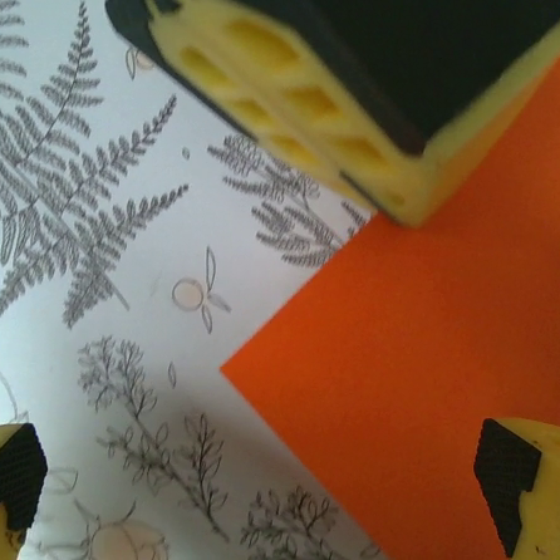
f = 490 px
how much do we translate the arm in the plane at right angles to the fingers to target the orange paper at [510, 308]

Just 6.9 centimeters right and 0.2 centimeters up.

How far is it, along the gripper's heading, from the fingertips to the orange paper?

Approximately 4.6 centimeters.

